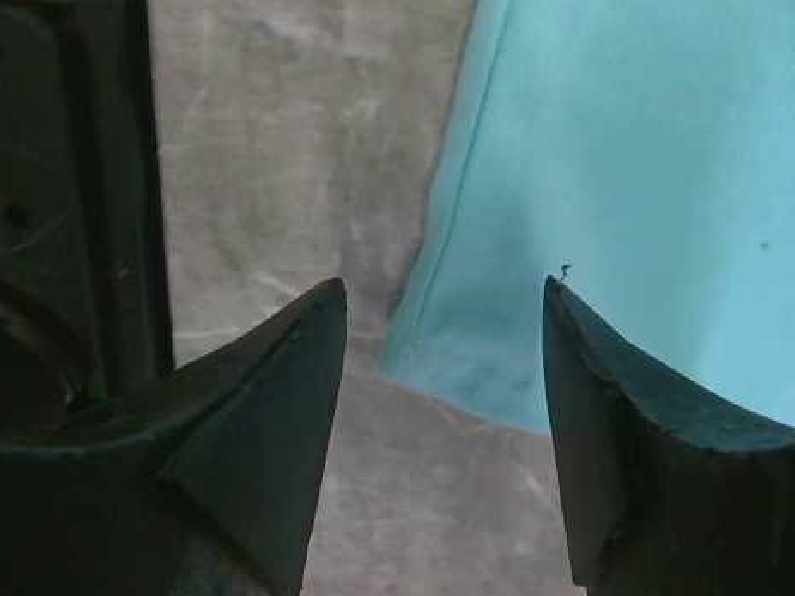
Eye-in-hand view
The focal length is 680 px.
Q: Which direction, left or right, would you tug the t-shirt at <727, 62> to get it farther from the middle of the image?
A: right
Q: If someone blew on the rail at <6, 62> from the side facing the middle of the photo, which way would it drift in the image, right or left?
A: left
